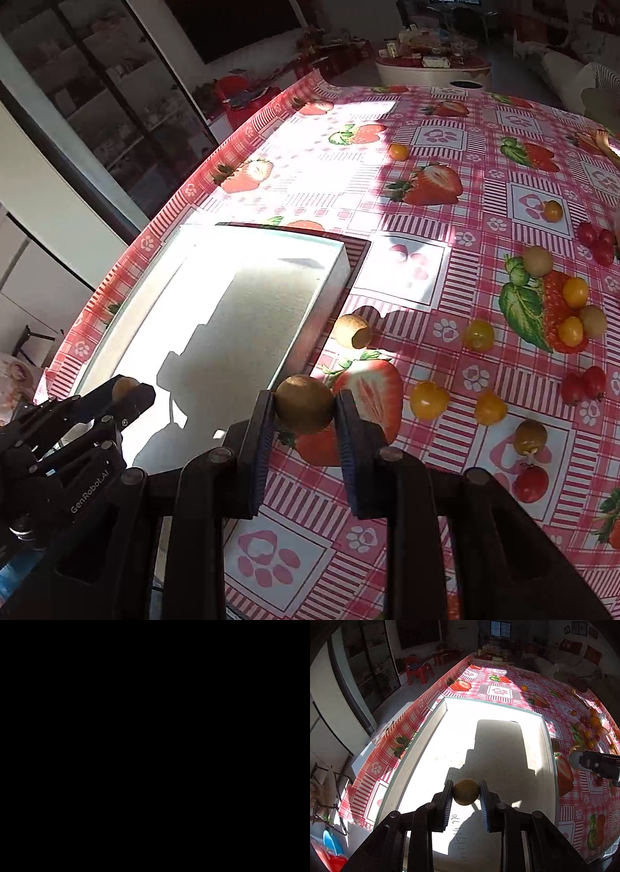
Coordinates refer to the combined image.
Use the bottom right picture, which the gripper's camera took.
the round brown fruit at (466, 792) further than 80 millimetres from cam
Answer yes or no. yes
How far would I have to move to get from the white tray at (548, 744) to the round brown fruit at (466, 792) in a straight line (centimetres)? roughly 15.4 centimetres
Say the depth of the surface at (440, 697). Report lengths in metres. Roughly 0.269 metres from the viewpoint.
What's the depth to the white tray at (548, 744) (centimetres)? Roughly 16.3 centimetres.
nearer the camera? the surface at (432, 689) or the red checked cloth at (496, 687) The surface at (432, 689), I think.
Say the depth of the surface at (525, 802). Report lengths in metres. About 0.138 metres from the camera.
